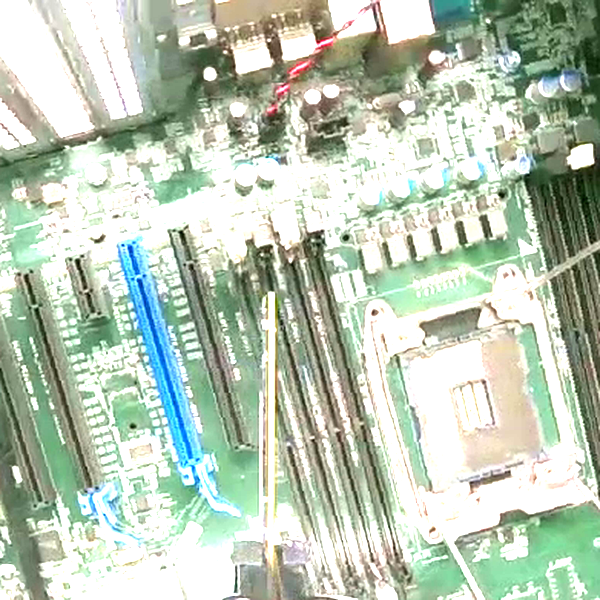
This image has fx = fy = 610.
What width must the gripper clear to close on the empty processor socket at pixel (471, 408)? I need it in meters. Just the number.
0.077

